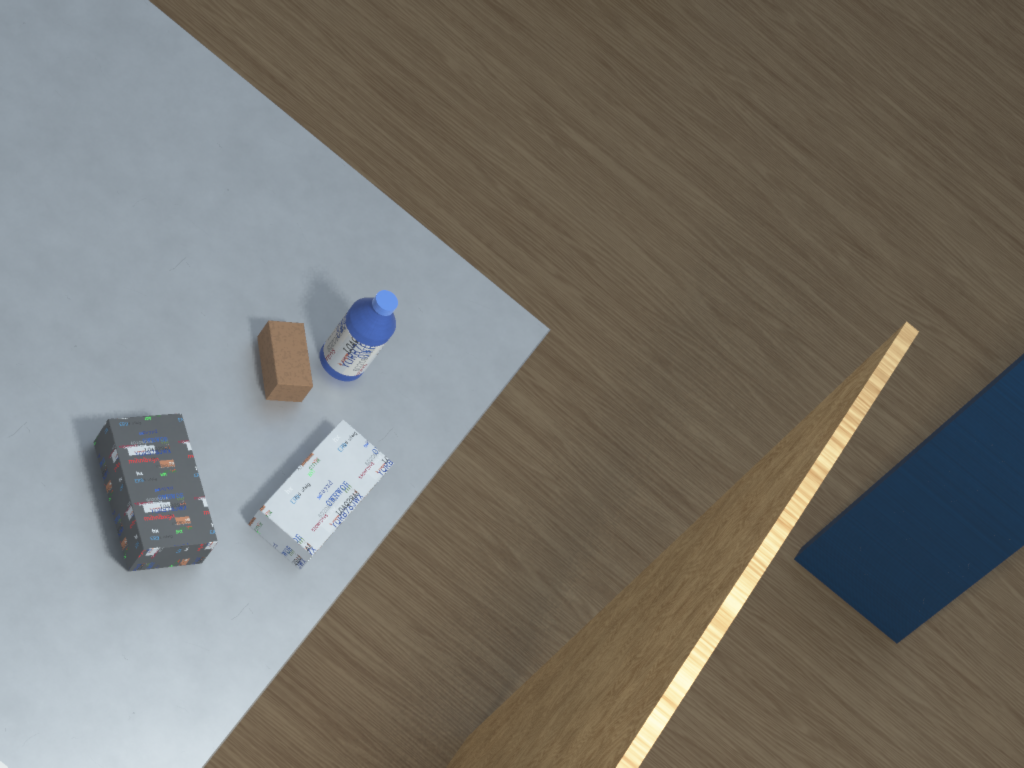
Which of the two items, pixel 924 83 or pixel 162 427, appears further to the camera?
pixel 924 83

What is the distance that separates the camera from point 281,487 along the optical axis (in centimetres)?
329.9

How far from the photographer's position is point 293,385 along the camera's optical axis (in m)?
3.383

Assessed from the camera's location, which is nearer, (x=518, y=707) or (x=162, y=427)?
(x=162, y=427)

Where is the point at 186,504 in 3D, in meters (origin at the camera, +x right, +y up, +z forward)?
(-0.389, -0.144, 3.207)

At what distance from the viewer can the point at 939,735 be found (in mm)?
4811

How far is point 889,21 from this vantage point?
224.75 inches

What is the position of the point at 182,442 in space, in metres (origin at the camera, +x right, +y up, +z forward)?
(-0.399, -0.071, 3.248)

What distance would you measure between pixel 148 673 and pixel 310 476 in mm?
338

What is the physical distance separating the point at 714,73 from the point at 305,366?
2195 mm

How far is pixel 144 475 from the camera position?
320.3 cm

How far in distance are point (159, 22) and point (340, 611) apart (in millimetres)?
1174

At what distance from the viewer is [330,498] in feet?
10.899

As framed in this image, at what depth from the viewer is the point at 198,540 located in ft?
10.466

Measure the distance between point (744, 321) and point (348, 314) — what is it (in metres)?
1.827

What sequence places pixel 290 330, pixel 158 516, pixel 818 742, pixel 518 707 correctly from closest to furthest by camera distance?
pixel 158 516
pixel 290 330
pixel 518 707
pixel 818 742

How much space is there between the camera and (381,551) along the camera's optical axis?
4.498 meters
